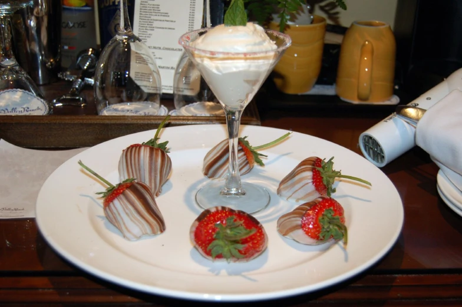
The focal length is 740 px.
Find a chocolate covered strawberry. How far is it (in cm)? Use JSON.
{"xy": [312, 180], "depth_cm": 58.5}
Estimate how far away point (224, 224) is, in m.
0.510
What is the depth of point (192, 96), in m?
0.780
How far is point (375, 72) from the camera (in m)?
0.810
